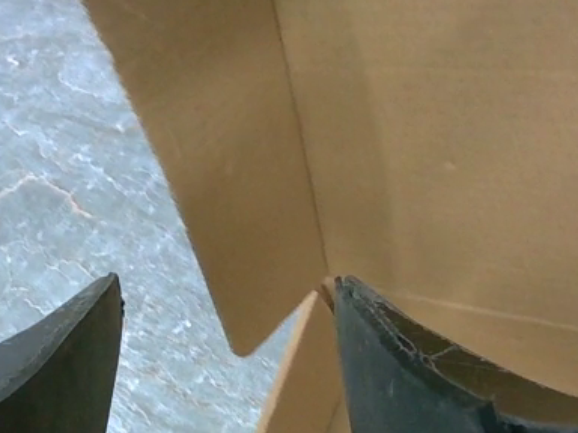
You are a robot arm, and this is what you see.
Next: the spot at pixel (322, 26) or the spot at pixel (246, 423), which is closer to the camera?
=> the spot at pixel (322, 26)
At what distance from the camera does the spot at pixel (336, 245) appear?
=> 22.6 cm
Can you tell how far the spot at pixel (193, 323) is from the camera?
=> 31.3 cm
Is it the spot at pixel (69, 131) or the spot at pixel (42, 6) that's farther from the camera?
=> the spot at pixel (42, 6)
depth of the spot at pixel (368, 127)
=> 18.4 cm
Calculate the distance from the spot at pixel (368, 127) to the spot at pixel (246, 423).
=> 16.3 cm
